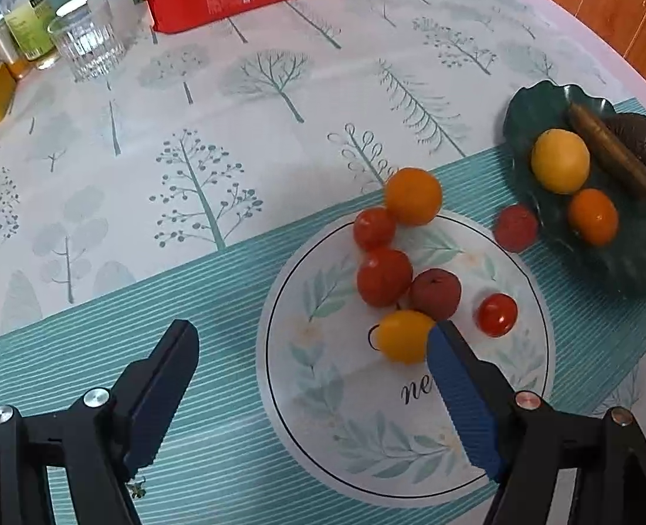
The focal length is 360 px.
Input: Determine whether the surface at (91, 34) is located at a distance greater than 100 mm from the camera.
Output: Yep
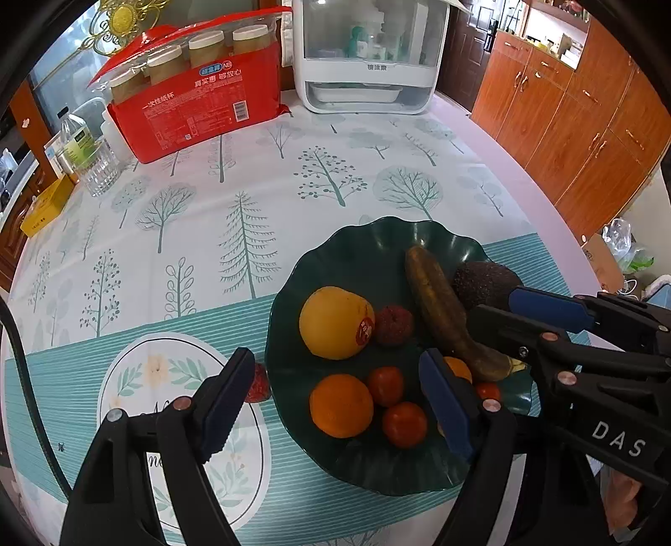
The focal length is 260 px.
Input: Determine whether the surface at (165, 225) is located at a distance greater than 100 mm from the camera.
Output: Yep
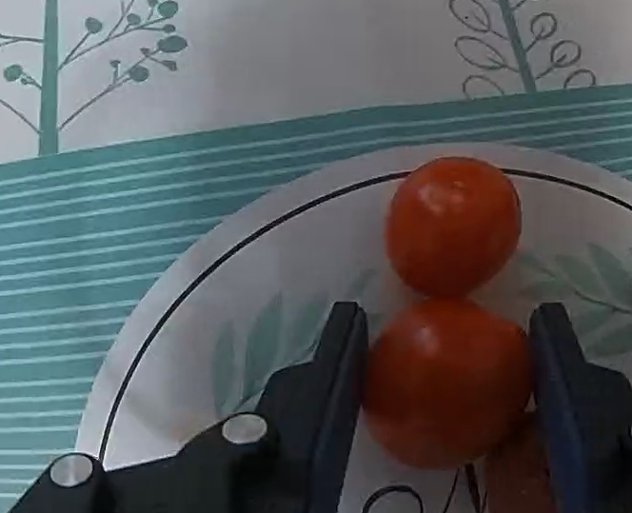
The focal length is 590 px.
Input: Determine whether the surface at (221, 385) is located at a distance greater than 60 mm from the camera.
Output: Yep
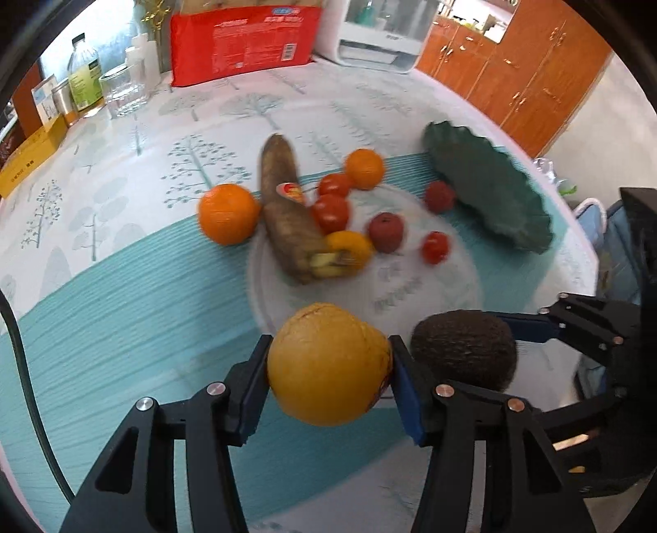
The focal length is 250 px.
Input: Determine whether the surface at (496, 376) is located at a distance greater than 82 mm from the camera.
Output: Yep
